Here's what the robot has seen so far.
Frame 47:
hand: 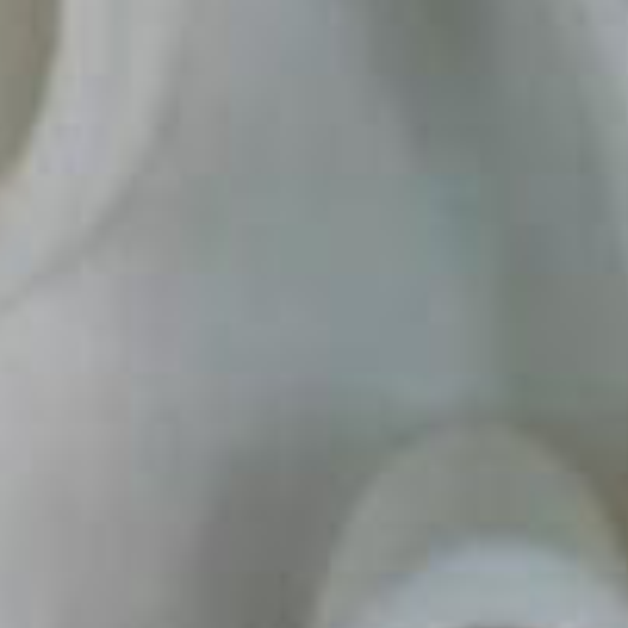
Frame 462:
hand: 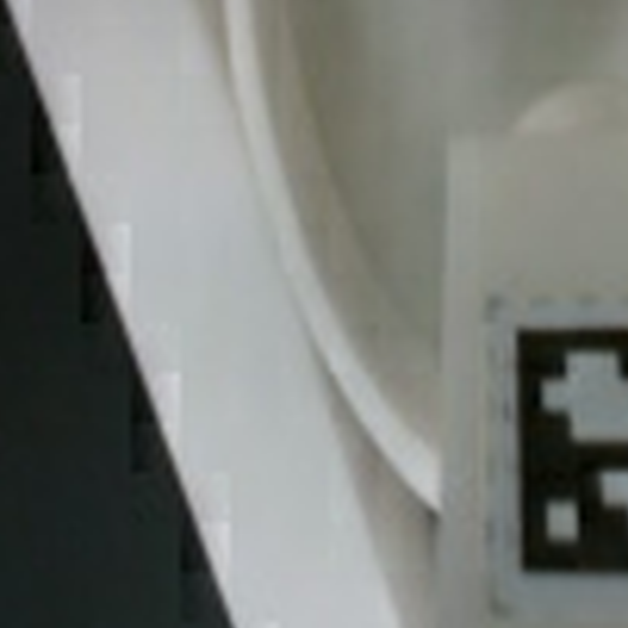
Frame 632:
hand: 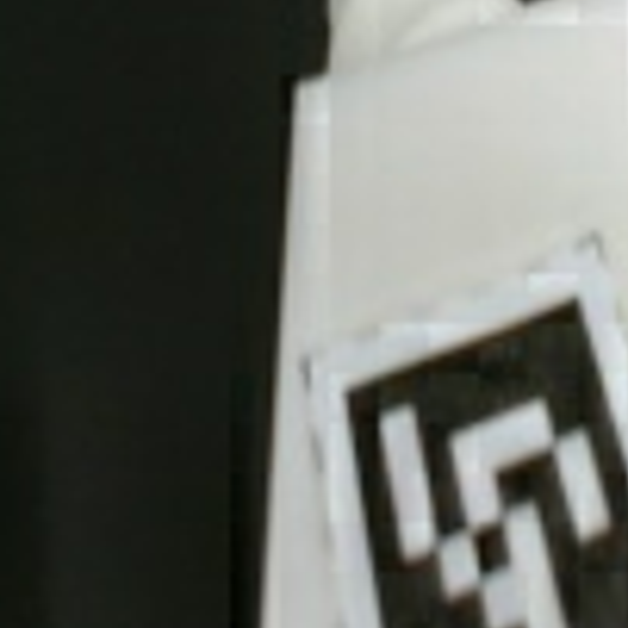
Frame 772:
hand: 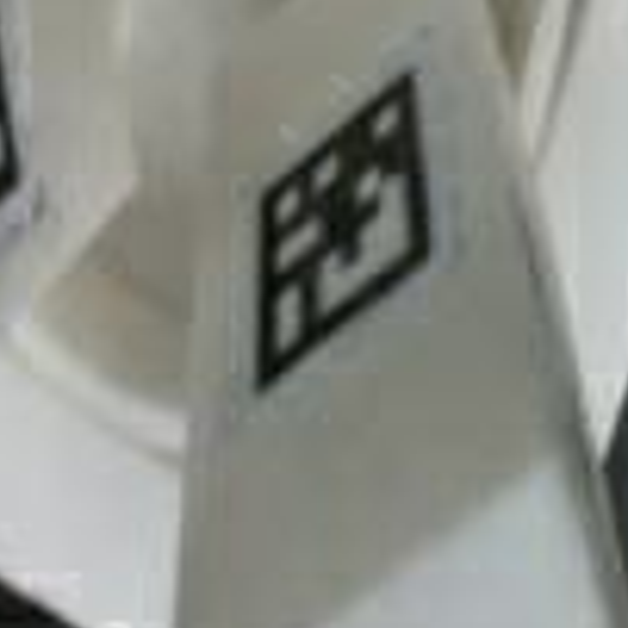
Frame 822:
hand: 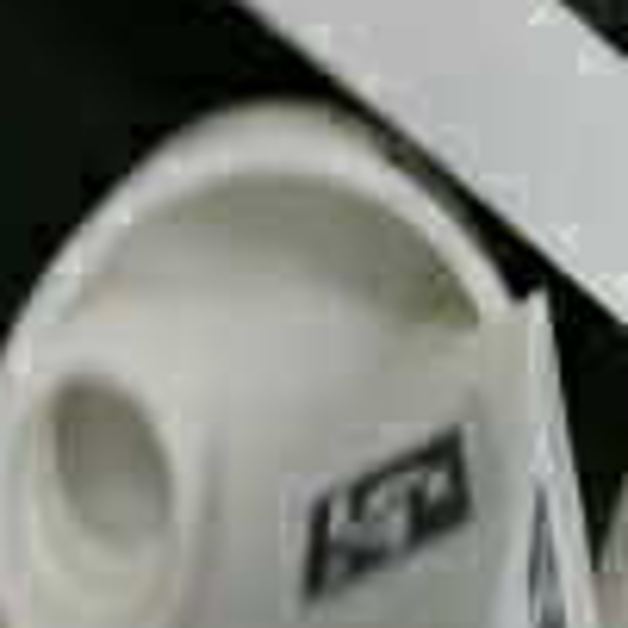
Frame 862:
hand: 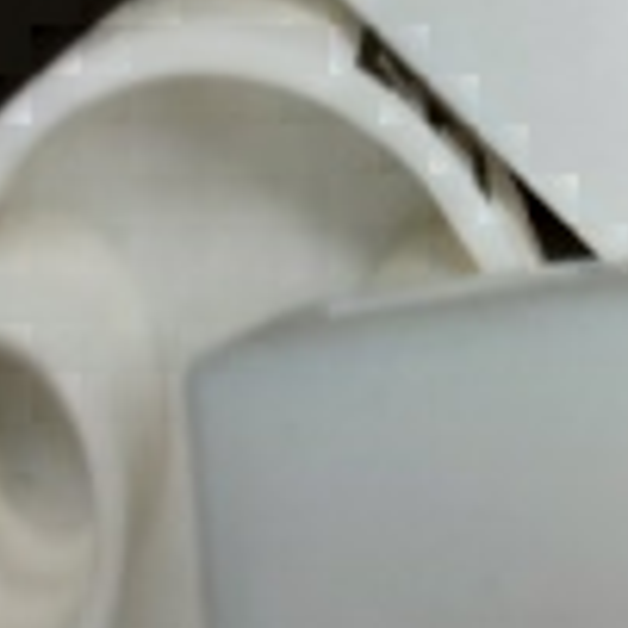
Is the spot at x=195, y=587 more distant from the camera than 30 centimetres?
No.
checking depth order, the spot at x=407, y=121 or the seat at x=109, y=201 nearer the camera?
The spot at x=407, y=121.
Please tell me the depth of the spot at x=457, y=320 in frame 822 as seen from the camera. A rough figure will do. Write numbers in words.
Fifteen centimetres.
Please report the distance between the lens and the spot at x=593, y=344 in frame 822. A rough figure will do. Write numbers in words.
Eighteen centimetres.
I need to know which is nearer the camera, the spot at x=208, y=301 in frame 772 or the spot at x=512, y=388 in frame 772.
The spot at x=512, y=388 in frame 772.
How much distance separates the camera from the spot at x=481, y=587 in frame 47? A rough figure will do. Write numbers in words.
Nine centimetres.
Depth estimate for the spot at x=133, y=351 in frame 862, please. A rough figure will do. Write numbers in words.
Fourteen centimetres.
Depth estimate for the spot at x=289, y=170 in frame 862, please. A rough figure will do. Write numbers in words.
Fourteen centimetres.
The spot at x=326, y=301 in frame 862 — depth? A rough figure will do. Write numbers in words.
Fourteen centimetres.
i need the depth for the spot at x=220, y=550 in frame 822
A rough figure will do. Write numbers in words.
Eighteen centimetres.
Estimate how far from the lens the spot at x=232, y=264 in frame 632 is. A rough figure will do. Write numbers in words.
Eighteen centimetres.
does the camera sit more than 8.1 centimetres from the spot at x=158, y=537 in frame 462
Yes.
